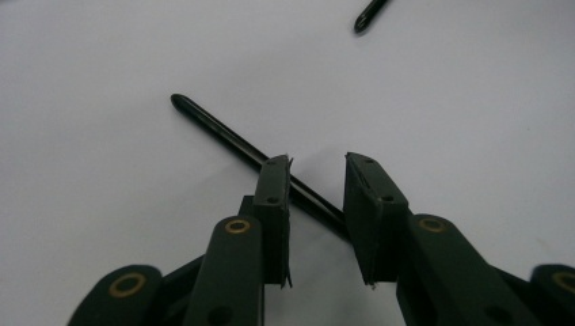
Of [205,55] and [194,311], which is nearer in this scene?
[194,311]

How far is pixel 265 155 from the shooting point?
12.0 centimetres

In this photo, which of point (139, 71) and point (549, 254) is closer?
point (549, 254)

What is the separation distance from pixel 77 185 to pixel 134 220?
2.8cm

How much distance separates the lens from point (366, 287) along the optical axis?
10.3cm

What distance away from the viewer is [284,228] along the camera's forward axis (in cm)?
7.4

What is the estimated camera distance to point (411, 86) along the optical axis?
14.1cm

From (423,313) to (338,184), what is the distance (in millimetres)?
61

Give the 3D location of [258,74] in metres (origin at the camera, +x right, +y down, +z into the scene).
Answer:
(-0.014, -0.042, 0.139)

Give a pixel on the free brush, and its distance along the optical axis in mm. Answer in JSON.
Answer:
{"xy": [369, 15], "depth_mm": 154}

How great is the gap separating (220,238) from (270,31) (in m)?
0.119

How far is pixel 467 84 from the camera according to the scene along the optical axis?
14.3 cm

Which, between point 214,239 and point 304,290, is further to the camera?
point 304,290

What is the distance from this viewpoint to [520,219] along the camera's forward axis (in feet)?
0.380

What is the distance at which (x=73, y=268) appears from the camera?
0.328ft

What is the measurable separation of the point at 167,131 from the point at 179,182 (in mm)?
24

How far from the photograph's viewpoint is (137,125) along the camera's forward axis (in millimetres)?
124

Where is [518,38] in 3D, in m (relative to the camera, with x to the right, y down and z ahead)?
(0.125, -0.067, 0.158)
